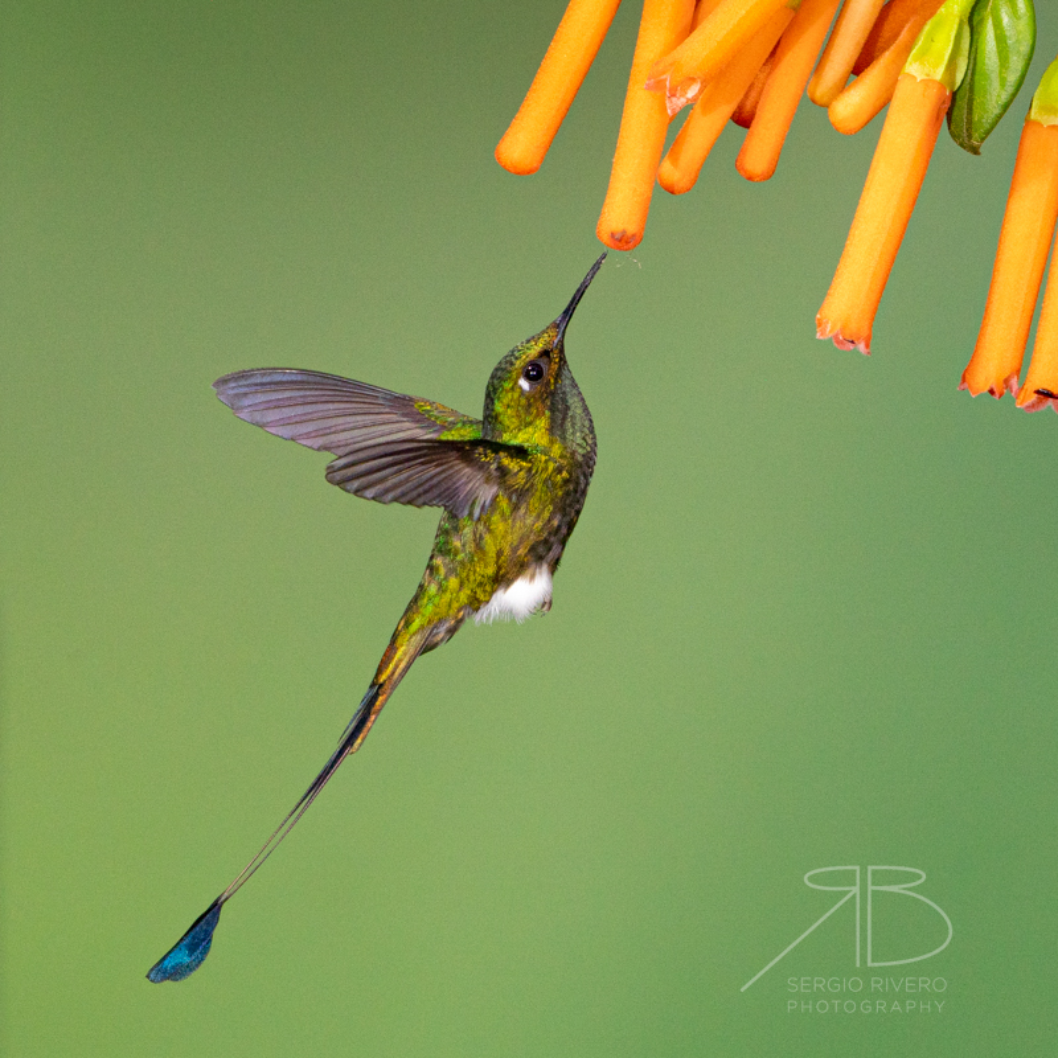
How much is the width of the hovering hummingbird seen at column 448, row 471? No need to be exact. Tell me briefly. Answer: Probably around 5cm.
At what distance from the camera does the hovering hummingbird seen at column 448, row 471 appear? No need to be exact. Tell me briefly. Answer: I'd estimate 23cm.
